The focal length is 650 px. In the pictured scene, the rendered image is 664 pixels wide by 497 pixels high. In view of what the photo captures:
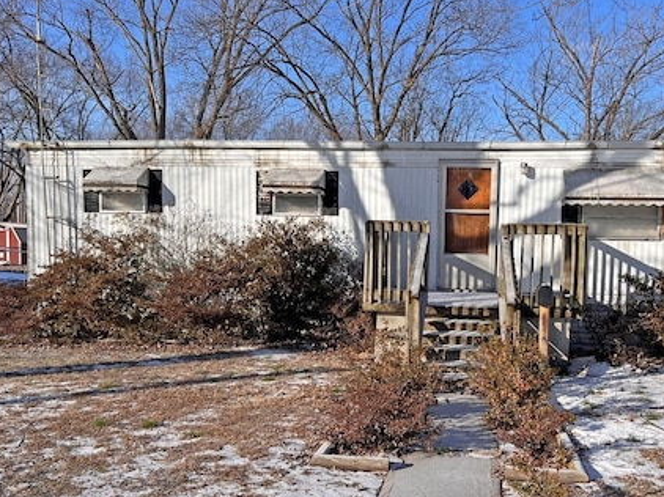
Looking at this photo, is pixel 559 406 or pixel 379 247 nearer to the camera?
pixel 559 406

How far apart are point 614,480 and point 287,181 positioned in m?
6.85

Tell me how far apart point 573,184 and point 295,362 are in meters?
4.70

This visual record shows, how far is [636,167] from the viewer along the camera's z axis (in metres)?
9.01

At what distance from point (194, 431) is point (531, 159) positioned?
252 inches

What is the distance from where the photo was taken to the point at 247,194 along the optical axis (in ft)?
33.9

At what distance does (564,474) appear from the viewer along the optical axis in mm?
4011

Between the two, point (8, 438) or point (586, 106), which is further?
point (586, 106)

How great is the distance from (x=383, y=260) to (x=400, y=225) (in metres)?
0.48

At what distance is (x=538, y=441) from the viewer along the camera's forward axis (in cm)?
433

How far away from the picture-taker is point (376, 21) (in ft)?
65.6

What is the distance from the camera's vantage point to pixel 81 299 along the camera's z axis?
9.69 m

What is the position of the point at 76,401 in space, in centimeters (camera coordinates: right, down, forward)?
(-244, 148, 639)

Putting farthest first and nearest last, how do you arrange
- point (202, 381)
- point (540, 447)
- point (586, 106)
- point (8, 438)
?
point (586, 106) > point (202, 381) > point (8, 438) > point (540, 447)

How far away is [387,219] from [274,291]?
202 cm

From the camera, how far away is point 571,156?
9244 millimetres

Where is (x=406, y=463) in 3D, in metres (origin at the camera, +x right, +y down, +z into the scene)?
(0.52, 1.50, 4.42)

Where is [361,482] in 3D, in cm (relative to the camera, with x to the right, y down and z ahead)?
(19, 151, 411)

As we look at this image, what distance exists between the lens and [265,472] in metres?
4.29

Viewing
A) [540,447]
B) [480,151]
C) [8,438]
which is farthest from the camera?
[480,151]

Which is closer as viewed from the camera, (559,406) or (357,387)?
(357,387)

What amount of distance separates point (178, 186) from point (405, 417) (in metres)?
6.93

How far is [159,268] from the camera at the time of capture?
10539mm
